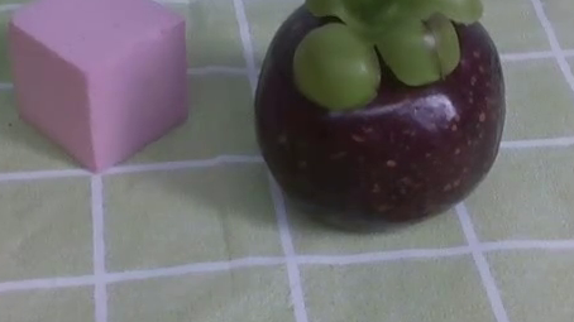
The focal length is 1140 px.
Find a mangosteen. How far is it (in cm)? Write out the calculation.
Pixel: (381, 92)
Opposite edges: (254, 98), (503, 92)
Size in the image = √((503 − 254)² + (98 − 92)²) = 249 px
Actual size ≈ 6.0 cm
Depth = focal length × actual size / size in the image = 1140 × 6.0 / 249 = 27.5 cm
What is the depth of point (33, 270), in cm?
28.3
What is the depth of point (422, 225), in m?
0.298
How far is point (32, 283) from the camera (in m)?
0.280
